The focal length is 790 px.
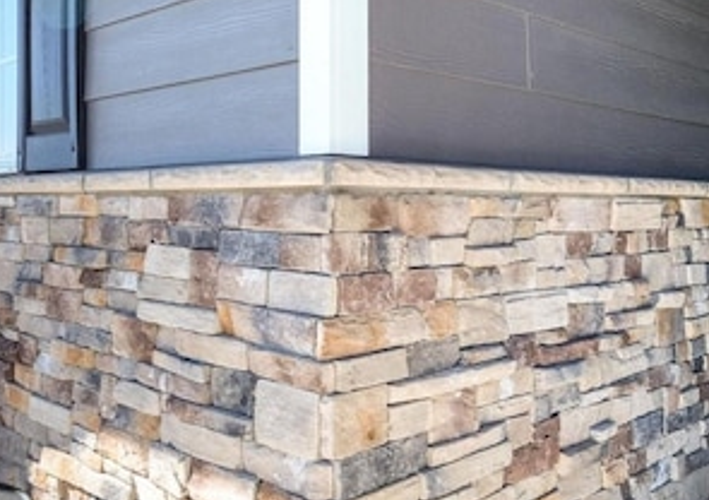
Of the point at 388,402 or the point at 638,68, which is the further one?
the point at 638,68

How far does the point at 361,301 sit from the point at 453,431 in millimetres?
404

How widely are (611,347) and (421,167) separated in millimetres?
970

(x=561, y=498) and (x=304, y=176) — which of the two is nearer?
(x=304, y=176)

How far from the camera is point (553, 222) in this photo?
78.9 inches

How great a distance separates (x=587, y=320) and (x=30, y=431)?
5.32 feet

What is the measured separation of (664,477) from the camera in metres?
2.45

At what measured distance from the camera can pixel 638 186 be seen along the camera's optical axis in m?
2.25

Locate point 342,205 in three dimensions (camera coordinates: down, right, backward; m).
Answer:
(-0.08, -0.02, -1.47)

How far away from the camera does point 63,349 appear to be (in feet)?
7.18

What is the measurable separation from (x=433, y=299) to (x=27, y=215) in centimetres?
138

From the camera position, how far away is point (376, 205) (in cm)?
154

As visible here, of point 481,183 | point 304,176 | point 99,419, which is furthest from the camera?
point 99,419

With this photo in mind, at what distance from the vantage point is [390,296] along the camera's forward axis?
157 centimetres

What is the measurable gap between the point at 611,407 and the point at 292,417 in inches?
43.3

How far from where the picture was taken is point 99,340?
2.05 meters

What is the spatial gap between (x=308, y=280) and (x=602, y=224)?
1033mm

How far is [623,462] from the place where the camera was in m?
2.27

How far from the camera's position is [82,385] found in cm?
211

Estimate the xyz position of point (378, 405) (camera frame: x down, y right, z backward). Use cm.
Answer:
(30, 4, -154)

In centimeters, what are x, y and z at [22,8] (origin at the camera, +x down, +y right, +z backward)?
(-76, -105, -244)

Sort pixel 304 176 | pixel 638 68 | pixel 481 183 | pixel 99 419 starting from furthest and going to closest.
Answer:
pixel 638 68, pixel 99 419, pixel 481 183, pixel 304 176
